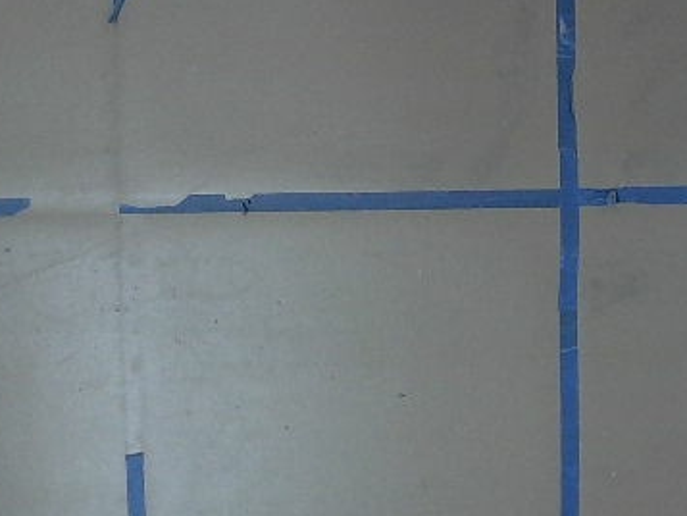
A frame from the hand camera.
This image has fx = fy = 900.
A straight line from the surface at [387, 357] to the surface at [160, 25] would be 223 millimetres long.
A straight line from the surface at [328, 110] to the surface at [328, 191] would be 45 millimetres long.
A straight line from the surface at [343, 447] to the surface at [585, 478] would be 138 millimetres long.
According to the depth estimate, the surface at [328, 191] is 501 millimetres from the camera.
